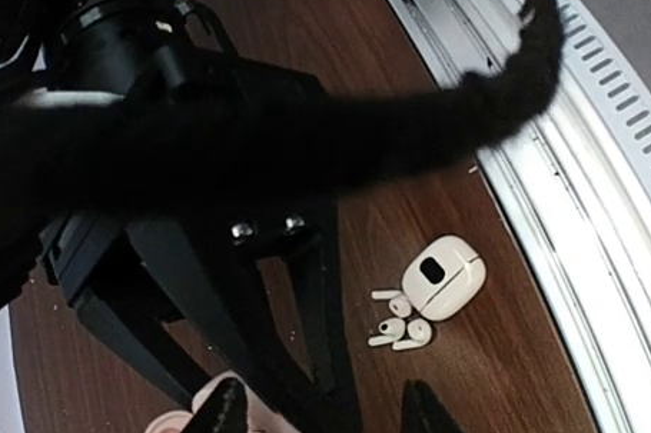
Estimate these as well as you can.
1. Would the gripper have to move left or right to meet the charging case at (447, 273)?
Right
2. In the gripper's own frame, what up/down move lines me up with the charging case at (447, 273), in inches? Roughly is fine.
4 in down
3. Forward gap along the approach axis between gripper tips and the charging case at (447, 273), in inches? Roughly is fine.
7 in
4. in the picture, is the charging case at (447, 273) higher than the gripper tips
Yes
